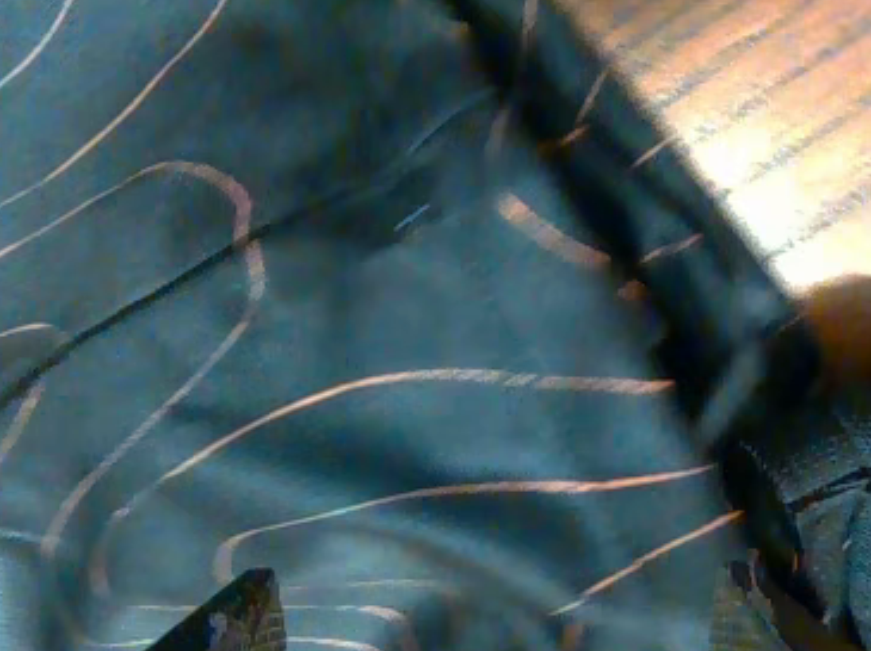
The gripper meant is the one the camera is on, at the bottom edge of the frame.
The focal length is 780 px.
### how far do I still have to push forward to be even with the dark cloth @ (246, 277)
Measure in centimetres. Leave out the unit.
5.0

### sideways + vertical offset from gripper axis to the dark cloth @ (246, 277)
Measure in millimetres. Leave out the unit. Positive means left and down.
[41, -28]

